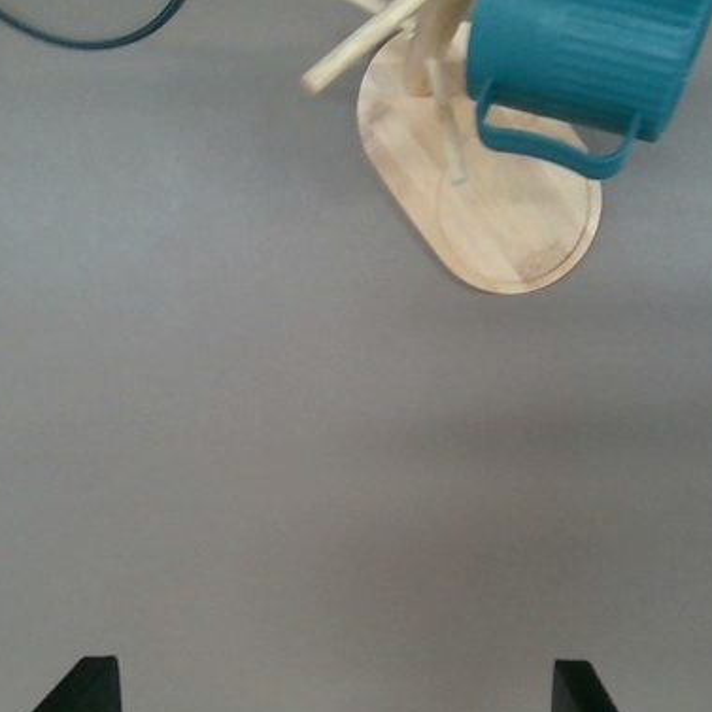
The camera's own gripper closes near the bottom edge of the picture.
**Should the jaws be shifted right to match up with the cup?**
yep

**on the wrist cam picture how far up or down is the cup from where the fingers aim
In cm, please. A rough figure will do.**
up by 22 cm

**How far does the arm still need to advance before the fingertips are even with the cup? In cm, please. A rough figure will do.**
18 cm

